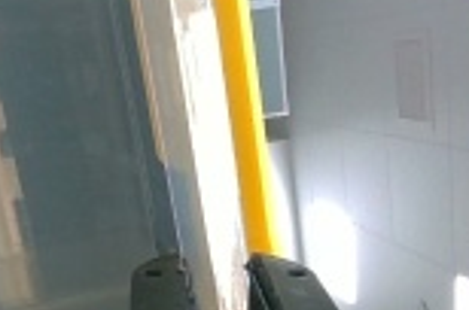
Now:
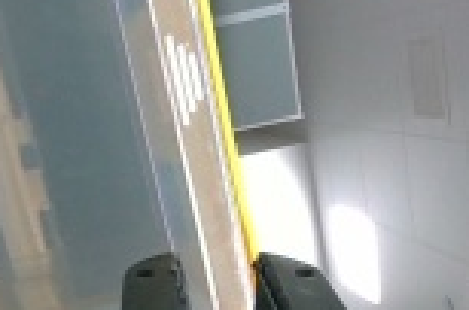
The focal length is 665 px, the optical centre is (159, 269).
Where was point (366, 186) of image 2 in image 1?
[347, 187]
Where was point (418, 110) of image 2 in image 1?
[404, 113]
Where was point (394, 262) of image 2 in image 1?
[373, 265]
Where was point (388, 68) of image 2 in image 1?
[375, 68]
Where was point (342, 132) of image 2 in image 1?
[326, 131]
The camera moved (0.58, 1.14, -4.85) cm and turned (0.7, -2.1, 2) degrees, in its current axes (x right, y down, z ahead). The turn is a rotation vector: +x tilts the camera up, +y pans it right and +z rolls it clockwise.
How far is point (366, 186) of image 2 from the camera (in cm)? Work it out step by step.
In image 1: (347, 187)
Lens distortion: small
Corrected for the turn = (347, 187) rotated by (-0.7, 2.1, -2) degrees = (370, 187)
Disparity in x = 370 - 366 = 4 px, too small to triangulate
Depth by eye ≈ 304.7 cm
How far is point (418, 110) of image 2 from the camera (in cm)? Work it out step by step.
In image 1: (404, 113)
Lens distortion: small
Corrected for the turn = (404, 113) rotated by (-0.7, 2.1, -2) degrees = (426, 110)
Disparity in x = 426 - 418 = 8 px, too small to triangulate
Depth by eye ≈ 250.4 cm
